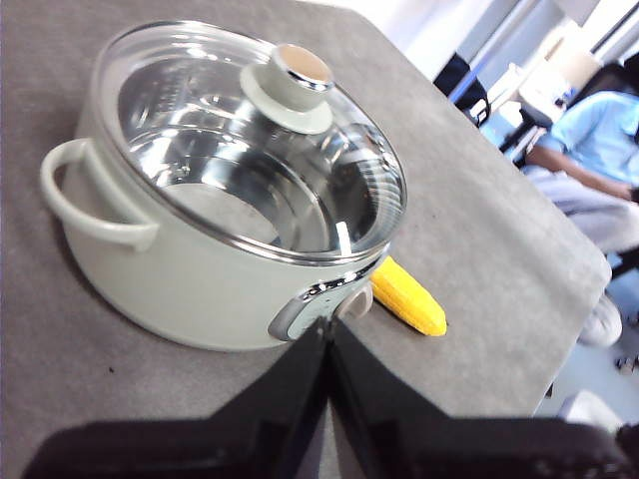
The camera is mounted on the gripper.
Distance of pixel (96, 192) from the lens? 26.5cm
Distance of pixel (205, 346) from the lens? 32.2cm
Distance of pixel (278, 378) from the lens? 9.2cm
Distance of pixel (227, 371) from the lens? 35.4cm
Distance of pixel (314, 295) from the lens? 29.6cm
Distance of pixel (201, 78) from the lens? 37.9cm
